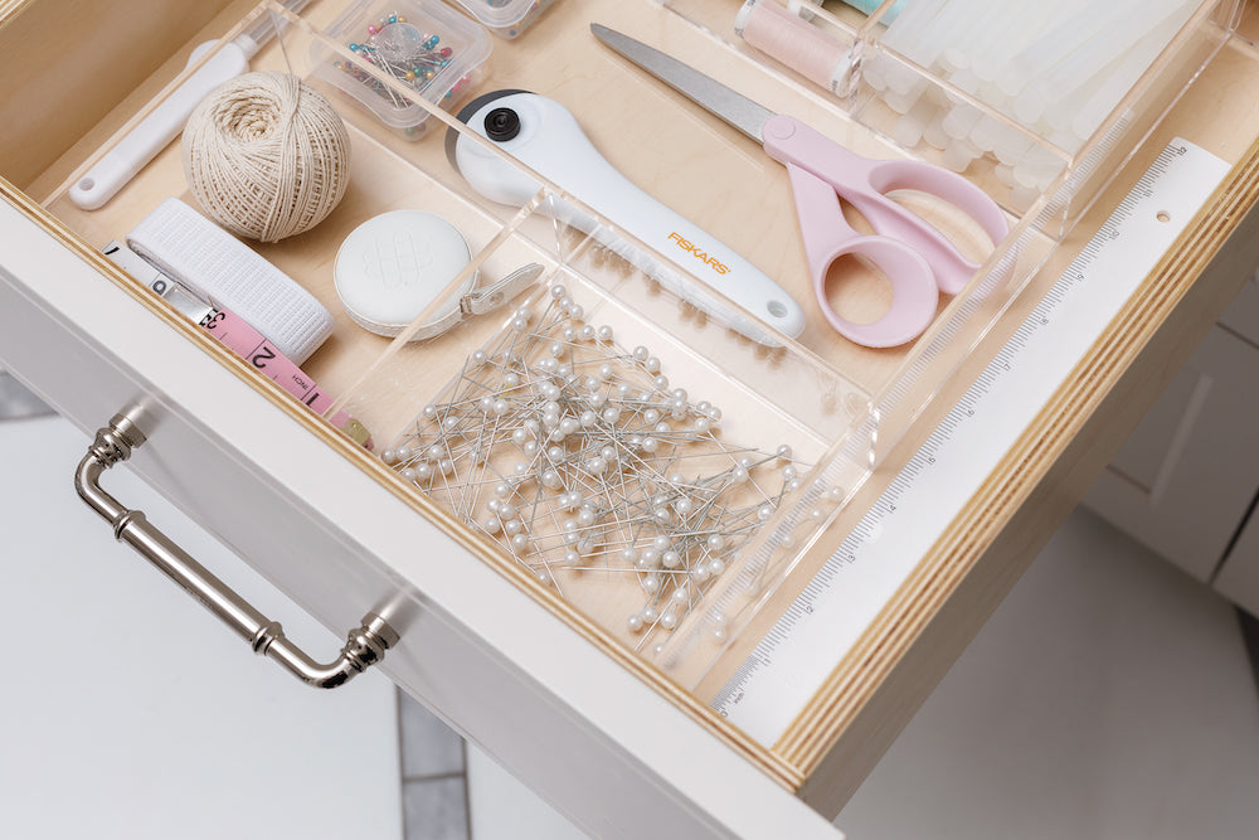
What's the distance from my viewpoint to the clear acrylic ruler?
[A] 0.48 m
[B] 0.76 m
B
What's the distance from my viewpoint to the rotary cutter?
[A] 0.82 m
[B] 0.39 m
A
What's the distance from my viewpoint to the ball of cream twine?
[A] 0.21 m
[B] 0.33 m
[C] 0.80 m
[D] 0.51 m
C
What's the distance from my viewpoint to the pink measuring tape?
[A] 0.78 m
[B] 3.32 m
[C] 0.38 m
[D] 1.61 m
A
